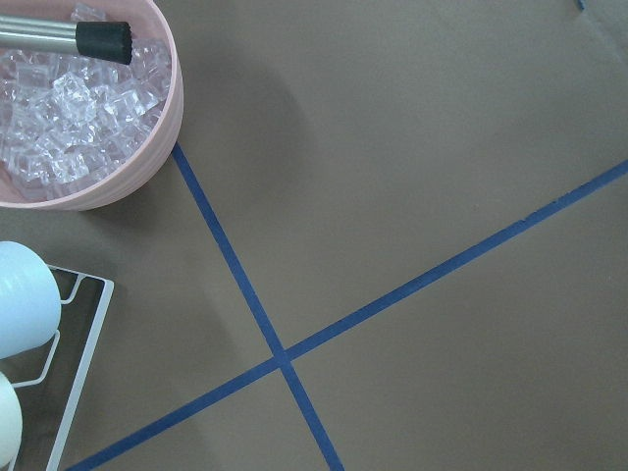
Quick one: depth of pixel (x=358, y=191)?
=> About 40.0 centimeters.
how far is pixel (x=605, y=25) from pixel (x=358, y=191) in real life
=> About 28.5 centimeters.
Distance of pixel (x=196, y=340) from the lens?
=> About 37.9 centimeters.
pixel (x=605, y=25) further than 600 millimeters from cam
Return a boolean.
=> False
